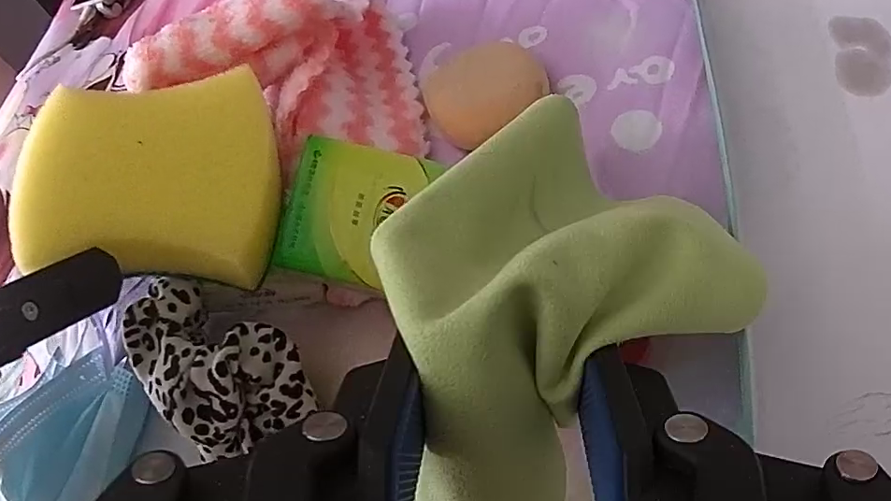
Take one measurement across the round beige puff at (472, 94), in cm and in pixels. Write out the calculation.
True size ≈ 4.7 cm
Endpoints: (435, 123), (529, 53)
Size in pixels = sqrt((529 - 435)^2 + (123 - 53)^2) = 117 px
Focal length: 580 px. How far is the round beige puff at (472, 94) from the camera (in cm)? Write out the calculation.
Distance = focal length * true size / size in pixels = 580 * 4.7 / 117 = 23.3 cm
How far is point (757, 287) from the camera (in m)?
0.122
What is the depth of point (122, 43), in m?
0.366
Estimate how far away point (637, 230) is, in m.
0.118
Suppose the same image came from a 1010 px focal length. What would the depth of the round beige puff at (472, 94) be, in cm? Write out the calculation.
Distance = focal length * true size / size in pixels = 1010 * 4.7 / 117 = 40.6 cm
